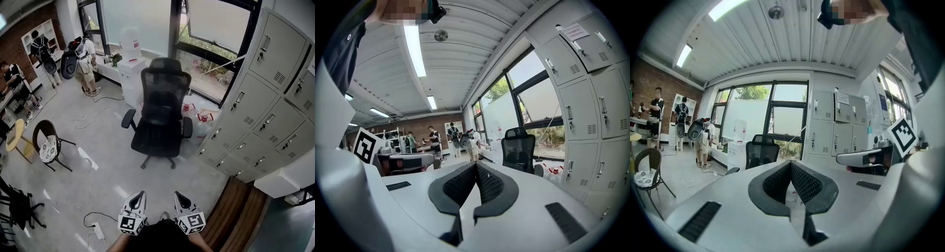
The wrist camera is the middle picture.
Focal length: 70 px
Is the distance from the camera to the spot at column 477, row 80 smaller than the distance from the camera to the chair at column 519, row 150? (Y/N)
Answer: N
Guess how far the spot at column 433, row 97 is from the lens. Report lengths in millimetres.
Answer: 2290 mm.
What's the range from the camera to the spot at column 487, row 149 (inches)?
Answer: Around 104.3 in.
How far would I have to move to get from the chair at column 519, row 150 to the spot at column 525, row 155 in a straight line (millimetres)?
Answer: That's roughly 110 mm.
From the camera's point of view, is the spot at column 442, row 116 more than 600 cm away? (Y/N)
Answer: N
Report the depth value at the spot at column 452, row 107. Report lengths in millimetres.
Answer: It's roughly 4450 mm from the lens.
